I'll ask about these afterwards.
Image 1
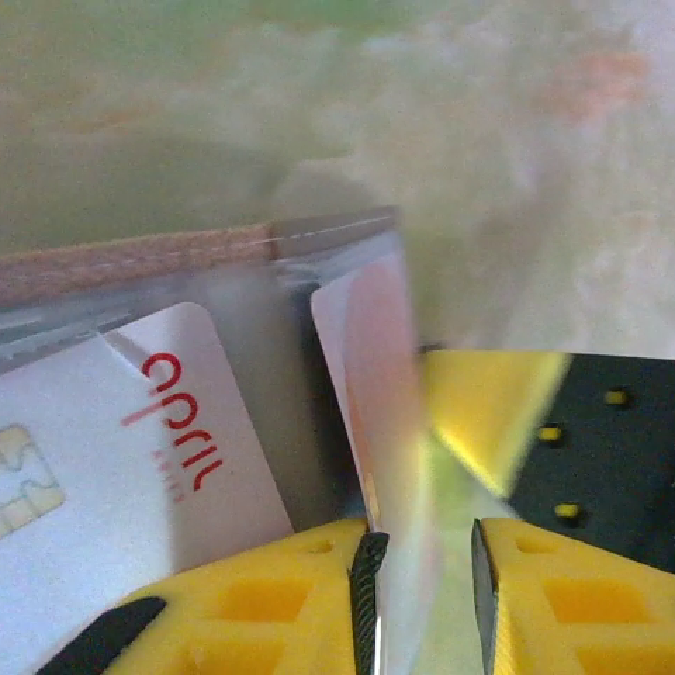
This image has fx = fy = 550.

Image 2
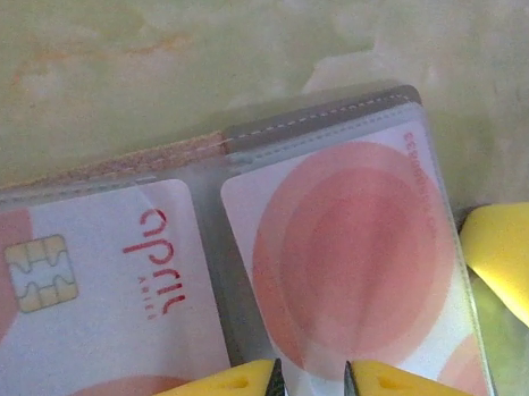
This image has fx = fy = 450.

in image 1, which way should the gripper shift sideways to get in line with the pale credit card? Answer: left
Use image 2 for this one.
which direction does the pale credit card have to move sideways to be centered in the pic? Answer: left
